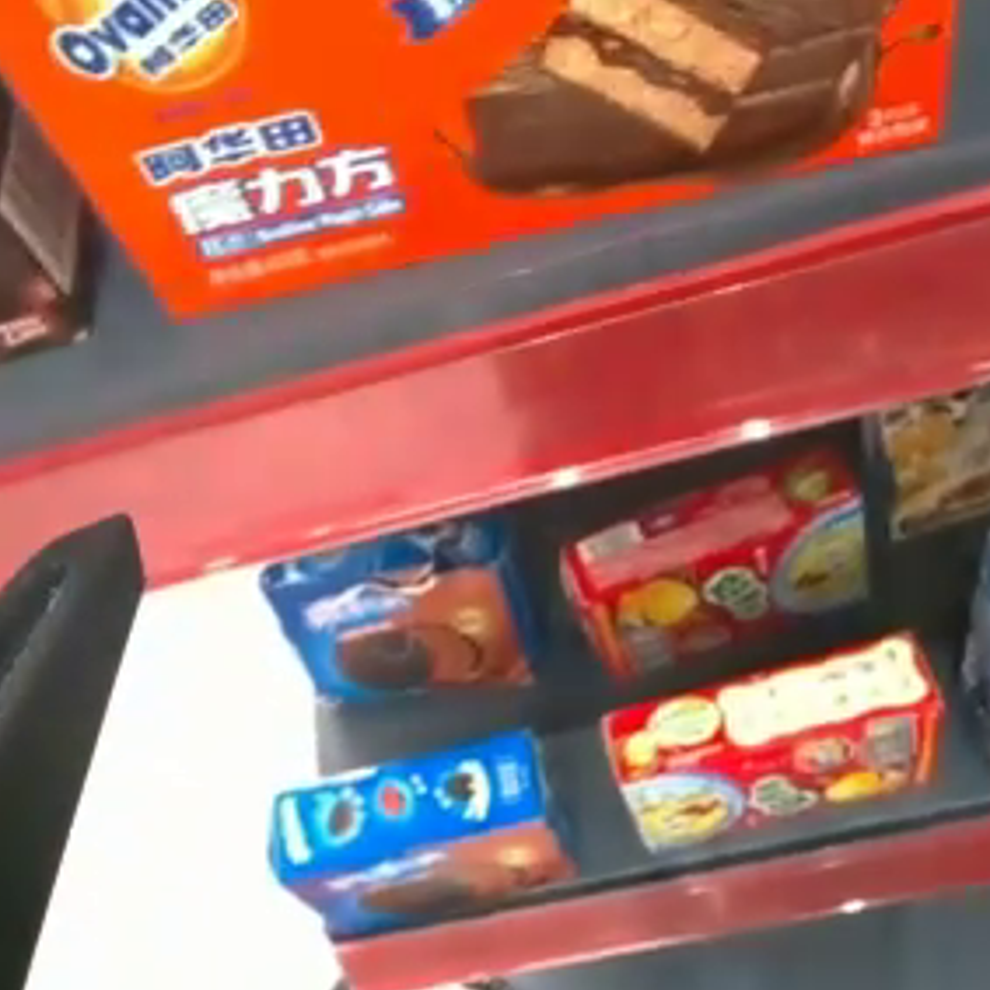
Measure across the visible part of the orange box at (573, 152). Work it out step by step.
Actual size ≈ 15.1 cm
Edges: (57, 152), (883, 152)
Size in the image = 883 − 57 = 826 px
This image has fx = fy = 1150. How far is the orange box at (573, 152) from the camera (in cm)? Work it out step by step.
Depth = focal length × actual size ÷ size in the image = 1150 × 15.1 ÷ 826 = 21.0 cm
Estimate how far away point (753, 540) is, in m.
0.522
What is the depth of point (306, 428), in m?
0.226
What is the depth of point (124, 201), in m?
0.218
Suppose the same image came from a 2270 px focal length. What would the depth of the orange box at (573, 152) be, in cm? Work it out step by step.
Depth = focal length × actual size ÷ size in the image = 2270 × 15.1 ÷ 826 = 41.5 cm
